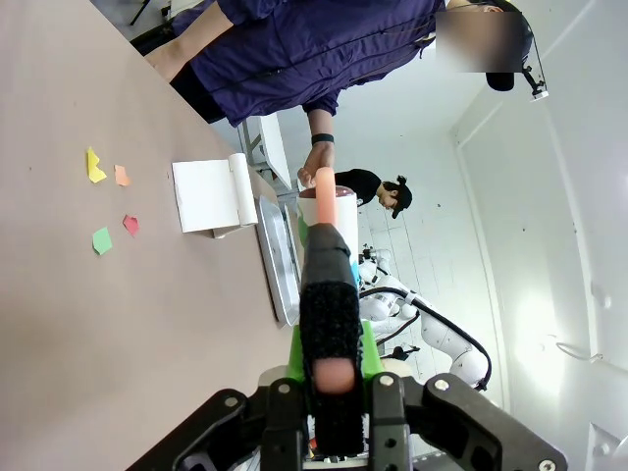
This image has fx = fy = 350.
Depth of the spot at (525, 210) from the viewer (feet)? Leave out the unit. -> 8.9
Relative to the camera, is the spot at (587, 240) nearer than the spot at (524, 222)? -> yes
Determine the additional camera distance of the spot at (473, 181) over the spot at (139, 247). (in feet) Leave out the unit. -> 11.0
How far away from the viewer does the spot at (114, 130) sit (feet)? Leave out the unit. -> 1.1
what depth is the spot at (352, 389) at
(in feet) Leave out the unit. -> 0.3
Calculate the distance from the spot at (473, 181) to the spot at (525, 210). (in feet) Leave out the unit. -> 3.6
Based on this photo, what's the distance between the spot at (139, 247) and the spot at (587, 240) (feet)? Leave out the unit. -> 8.3
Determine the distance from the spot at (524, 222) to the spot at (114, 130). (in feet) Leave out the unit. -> 10.4
